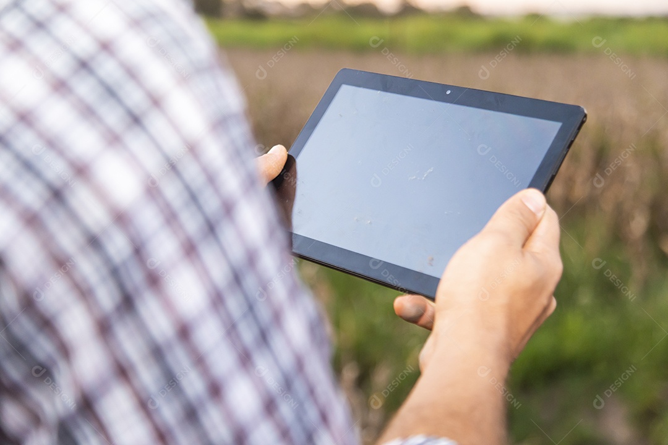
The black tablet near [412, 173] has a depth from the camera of sixty-seven centimetres.
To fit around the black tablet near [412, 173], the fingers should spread twenty-three centimetres.
